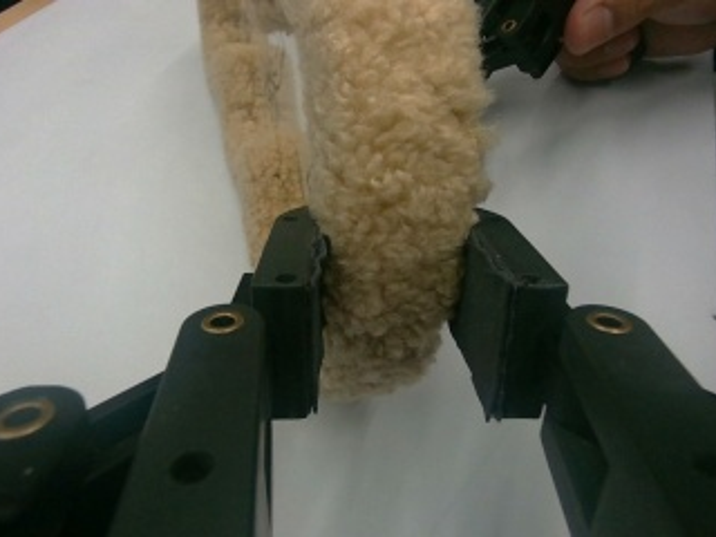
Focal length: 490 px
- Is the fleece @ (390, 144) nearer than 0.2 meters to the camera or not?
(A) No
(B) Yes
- B
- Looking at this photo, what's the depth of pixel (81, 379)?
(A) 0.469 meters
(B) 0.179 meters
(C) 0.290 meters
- B
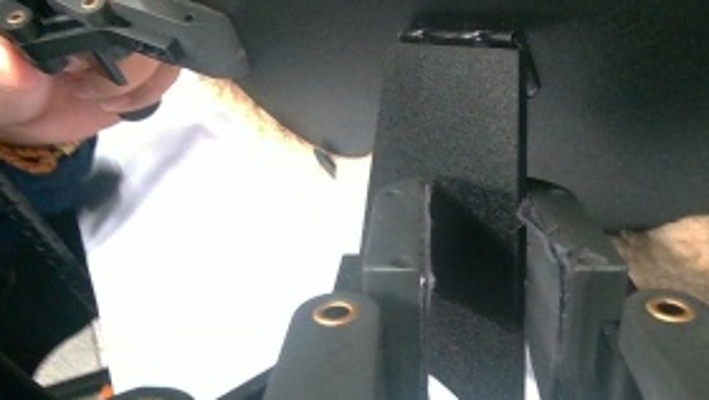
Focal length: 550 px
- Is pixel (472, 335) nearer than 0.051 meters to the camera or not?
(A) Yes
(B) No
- B
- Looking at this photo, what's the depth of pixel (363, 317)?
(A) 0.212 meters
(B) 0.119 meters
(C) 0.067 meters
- C
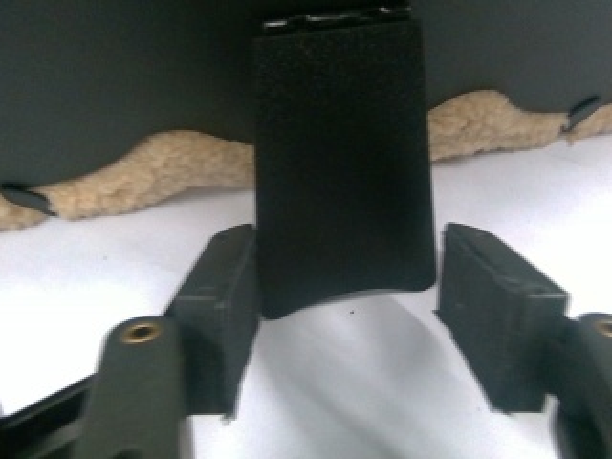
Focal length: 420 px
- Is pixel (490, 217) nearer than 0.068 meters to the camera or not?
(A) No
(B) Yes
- A
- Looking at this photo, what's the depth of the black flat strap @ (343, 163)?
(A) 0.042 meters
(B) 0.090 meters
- B
